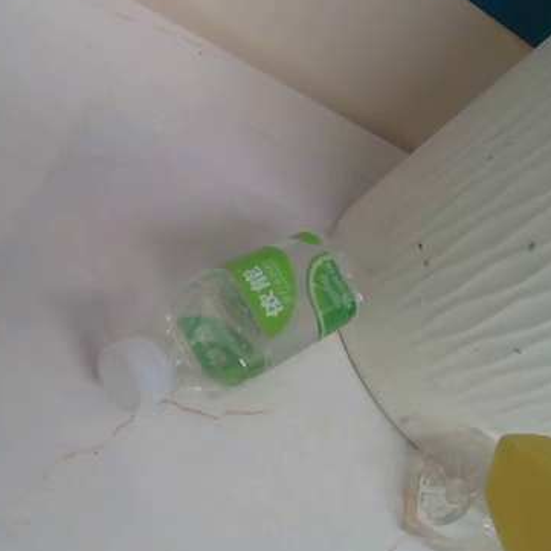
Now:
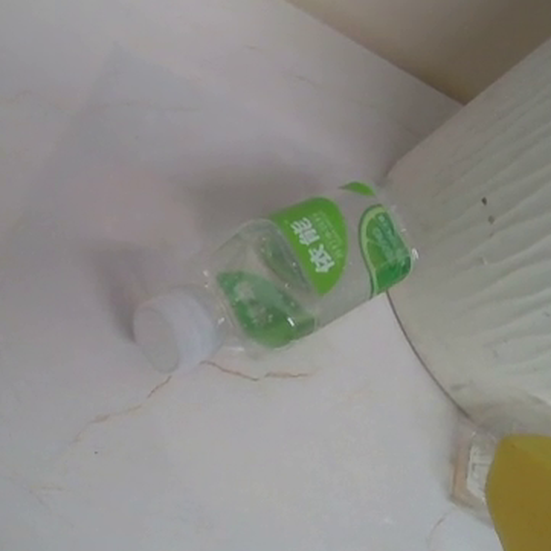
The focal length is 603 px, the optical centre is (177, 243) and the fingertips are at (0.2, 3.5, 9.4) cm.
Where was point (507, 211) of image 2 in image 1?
[439, 255]
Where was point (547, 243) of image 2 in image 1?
[473, 284]
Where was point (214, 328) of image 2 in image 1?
[172, 370]
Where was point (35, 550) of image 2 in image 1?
out of view
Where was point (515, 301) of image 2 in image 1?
[450, 338]
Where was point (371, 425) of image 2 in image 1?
[325, 458]
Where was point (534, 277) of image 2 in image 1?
[465, 315]
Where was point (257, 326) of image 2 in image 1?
[216, 367]
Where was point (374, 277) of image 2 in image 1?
[321, 319]
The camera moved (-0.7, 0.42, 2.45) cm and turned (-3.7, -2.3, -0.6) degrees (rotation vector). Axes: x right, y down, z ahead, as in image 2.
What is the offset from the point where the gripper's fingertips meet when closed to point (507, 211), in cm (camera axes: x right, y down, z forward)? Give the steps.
In image 1: (439, 255)
Lens distortion: small
Without the rotation = (439, 255) rotated by (3.7, 2.3, 0.6) degrees = (469, 219)
Shift in x = 469 - 507 = -38 px
Pixels from centre = 469 - 177 = 292 px
Depth = (focal length · move right - pixels from centre · move ahead) / shift = (603 · (-0.7) - 292 · 2.45) / (-38) = (-422.1 - 715.4) / (-38) = -1137.5 / (-38) = 29.9 cm
Right of the camera ≈ 16.5 cm
Down from the camera ≈ -1.6 cm
Offset = (right, down, depth) - fingertips = (16.5, -1.6, 29.9) - (0.2, 3.5, 9.4) = (16.3, -5.1, 20.5) cm
Between the fingers? no
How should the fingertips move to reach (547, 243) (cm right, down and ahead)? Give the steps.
In image 1: (473, 284)
Lens distortion: small
Without the rotation = (473, 284) rotated by (3.7, 2.3, 0.6) degrees = (503, 249)
Shift in x = 503 - 547 = -44 px
Pixels from centre = 503 - 177 = 326 px
Depth = (focal length · move right - pixels from centre · move ahead) / shift = (603 · (-0.7) - 326 · 2.45) / (-44) = (-422.1 - 798.7) / (-44) = -1220.8 / (-44) = 27.7 cm
Right of the camera ≈ 17.2 cm
Down from the camera ≈ 0.0 cm
Offset = (right, down, depth) - fingertips = (17.2, 0.0, 27.7) - (0.2, 3.5, 9.4) = (17.0, -3.5, 18.3) cm
Between the fingers? no
